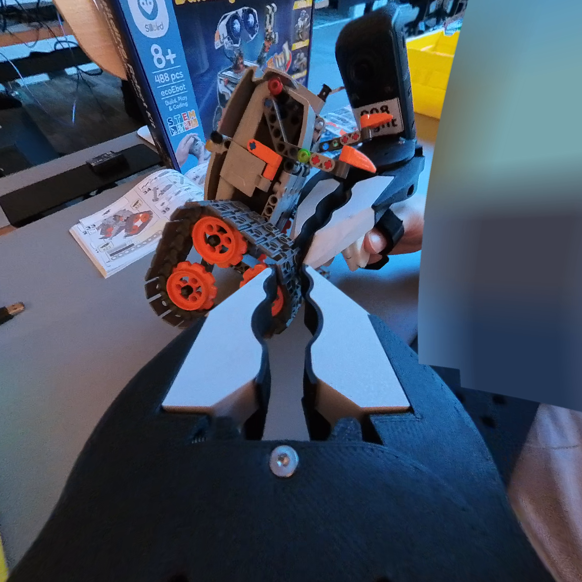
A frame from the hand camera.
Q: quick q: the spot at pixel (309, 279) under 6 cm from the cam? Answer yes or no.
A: No.
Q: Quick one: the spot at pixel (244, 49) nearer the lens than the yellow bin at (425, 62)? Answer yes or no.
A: Yes.
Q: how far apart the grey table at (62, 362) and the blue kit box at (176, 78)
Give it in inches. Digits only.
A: 14.8
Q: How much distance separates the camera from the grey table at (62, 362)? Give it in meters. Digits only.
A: 0.242
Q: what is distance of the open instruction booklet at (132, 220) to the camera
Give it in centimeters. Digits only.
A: 35.4
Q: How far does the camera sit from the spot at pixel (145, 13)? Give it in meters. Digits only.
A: 0.275
